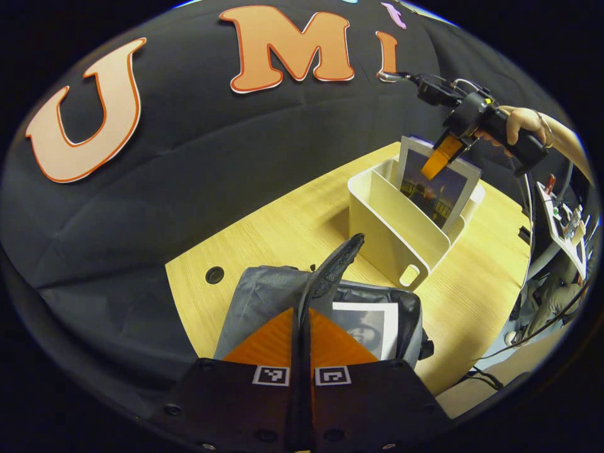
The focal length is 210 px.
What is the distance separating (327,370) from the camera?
6.4 cm

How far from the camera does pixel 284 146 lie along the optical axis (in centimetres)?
49.8

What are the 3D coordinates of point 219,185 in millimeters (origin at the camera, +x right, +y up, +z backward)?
(-207, 117, -465)

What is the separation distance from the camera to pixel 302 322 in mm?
113

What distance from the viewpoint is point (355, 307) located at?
333 millimetres

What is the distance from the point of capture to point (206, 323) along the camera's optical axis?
15.05 inches

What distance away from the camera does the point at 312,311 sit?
0.424 feet

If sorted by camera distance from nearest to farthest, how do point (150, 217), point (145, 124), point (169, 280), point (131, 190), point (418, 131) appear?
point (145, 124)
point (131, 190)
point (150, 217)
point (169, 280)
point (418, 131)

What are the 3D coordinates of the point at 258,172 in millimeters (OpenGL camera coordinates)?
(-114, 166, -511)

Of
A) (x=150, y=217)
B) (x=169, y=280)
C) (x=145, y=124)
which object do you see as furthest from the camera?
(x=169, y=280)

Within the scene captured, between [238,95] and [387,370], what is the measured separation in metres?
0.493

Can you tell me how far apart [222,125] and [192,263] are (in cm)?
42.7

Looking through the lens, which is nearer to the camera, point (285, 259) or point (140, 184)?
point (140, 184)

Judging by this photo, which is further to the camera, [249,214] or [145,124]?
[249,214]

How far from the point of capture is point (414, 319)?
0.994 ft

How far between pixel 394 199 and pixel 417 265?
0.167m

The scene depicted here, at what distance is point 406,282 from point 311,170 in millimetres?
467

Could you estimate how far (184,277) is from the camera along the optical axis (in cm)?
48.0

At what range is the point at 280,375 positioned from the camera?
6.0 cm

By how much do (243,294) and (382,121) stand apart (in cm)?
83.3

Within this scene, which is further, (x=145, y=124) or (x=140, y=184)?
(x=140, y=184)

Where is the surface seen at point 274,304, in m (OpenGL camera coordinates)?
(-0.053, -0.174, -0.368)

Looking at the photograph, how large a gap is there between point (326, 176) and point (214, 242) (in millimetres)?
466
